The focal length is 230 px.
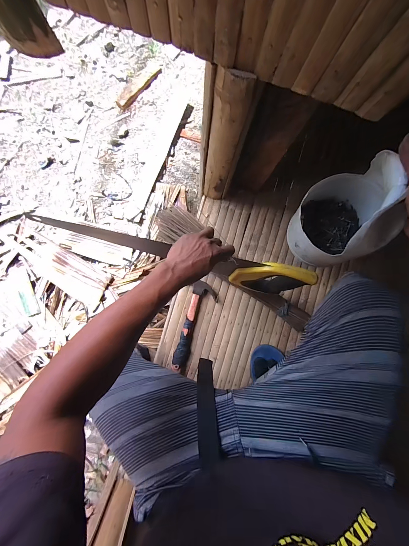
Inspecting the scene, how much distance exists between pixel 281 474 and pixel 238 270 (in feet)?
1.12

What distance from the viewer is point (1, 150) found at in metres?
0.99

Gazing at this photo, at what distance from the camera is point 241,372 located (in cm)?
66.7

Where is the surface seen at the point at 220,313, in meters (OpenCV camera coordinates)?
(0.045, 0.117, 0.672)

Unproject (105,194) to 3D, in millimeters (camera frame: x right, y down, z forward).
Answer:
(-416, -330, 973)

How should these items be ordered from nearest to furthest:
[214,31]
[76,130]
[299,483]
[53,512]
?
[53,512] → [214,31] → [299,483] → [76,130]

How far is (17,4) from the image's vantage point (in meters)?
0.27

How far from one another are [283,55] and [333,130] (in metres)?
0.56

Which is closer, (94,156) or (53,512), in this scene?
(53,512)

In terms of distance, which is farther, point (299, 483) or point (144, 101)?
point (144, 101)

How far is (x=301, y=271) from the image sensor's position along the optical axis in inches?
18.45

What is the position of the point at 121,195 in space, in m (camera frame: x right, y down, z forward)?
(-0.353, -0.326, 0.981)

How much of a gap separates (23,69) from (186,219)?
1112 millimetres

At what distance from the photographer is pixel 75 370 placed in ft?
0.84

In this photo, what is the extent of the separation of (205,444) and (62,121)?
1292 millimetres

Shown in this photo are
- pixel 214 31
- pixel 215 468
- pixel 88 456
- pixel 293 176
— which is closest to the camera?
pixel 214 31

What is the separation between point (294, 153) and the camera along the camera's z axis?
68.6 centimetres

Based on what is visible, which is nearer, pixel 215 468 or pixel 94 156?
pixel 215 468

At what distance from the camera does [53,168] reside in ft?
3.22

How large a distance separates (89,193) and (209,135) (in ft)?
2.45

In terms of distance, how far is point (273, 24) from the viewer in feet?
0.74

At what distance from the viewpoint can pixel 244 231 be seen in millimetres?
689

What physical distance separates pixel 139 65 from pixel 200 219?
91.9 cm
